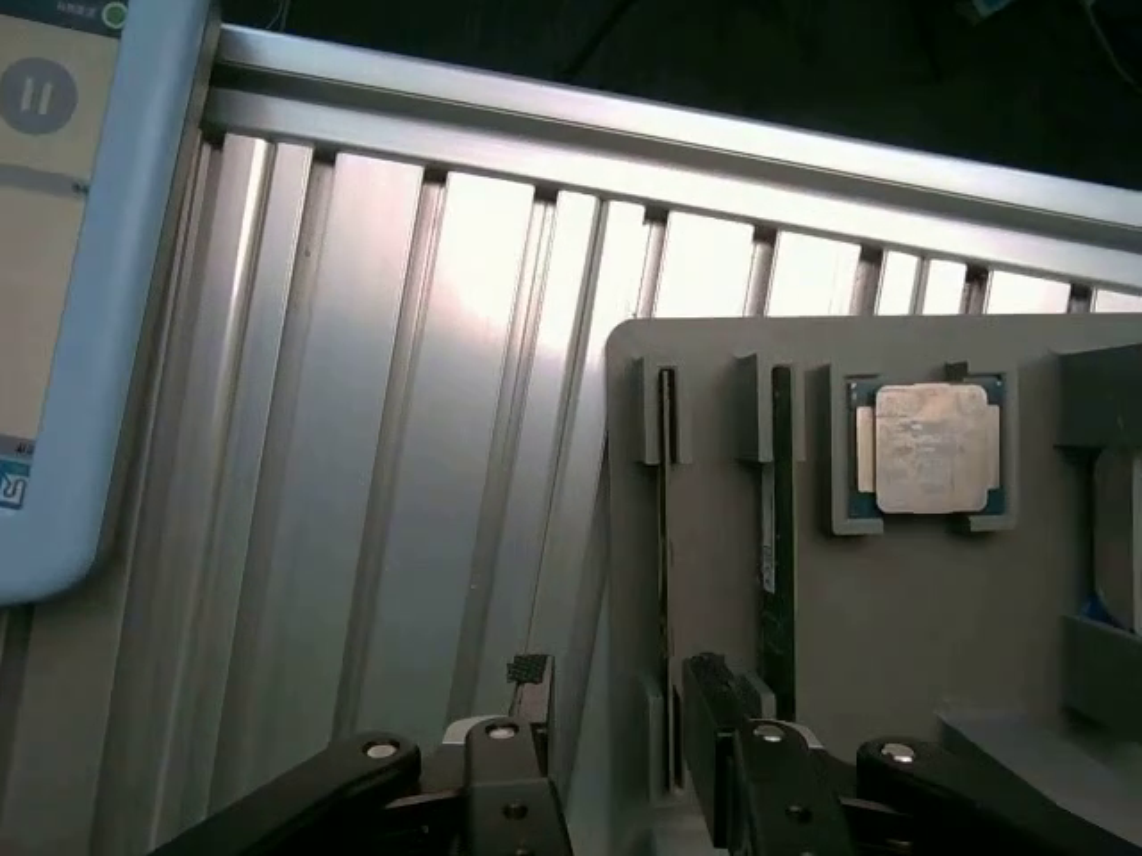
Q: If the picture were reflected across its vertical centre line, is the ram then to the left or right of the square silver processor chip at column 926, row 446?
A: right
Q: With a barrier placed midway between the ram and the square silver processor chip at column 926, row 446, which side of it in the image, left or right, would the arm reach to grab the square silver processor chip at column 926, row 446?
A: right
